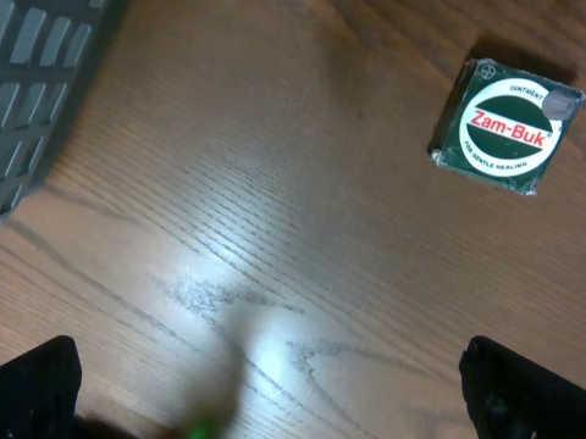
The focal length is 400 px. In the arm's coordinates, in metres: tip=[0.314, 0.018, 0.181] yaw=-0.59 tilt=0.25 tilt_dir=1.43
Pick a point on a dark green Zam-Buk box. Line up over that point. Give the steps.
Dark green Zam-Buk box: at (509, 114)
Where the gripper would land: (295, 204)
Offset right in the image ≈ 0.124 m
Offset up in the image ≈ 0.063 m
Image right, in the arm's axes = (cos(yaw), sin(yaw)) = (cos(-0.59), sin(-0.59)) = (0.831, -0.556)
Image up, in the arm's axes = (-sin(yaw), cos(yaw)) = (0.556, 0.831)
Move = offset right × image right + offset up × image up = 0.124 × (0.831, -0.556) + 0.063 × (0.556, 0.831) = (0.138, -0.017) m
New position = tip + move = (0.314, 0.018) + (0.138, -0.017) = (0.452, 0.001) m
Length of the move = √(0.138² + (-0.017)²) = 0.139 m
Lined up already (within 0.02 m)? 0.139 ≥ 0.02, so no
